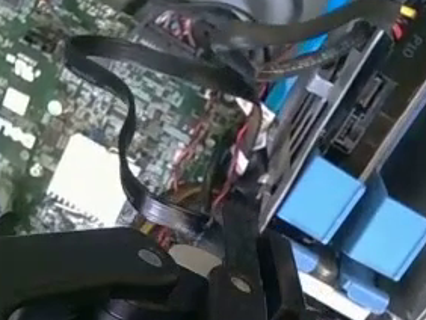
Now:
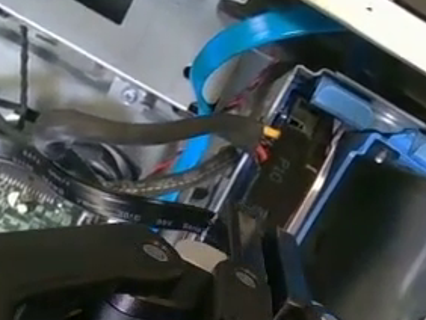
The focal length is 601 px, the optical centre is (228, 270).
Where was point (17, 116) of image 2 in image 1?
out of view
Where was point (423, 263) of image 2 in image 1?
out of view
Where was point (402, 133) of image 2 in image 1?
out of view
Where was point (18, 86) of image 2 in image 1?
out of view
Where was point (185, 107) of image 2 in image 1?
out of view
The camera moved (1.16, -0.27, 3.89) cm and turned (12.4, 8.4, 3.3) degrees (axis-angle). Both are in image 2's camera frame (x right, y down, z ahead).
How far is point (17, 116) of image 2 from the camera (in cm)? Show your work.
In image 1: out of view, so can't triangulate
Depth ~ 29.5 cm
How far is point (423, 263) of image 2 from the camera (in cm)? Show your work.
In image 1: out of view, so can't triangulate
Depth ~ 19.8 cm
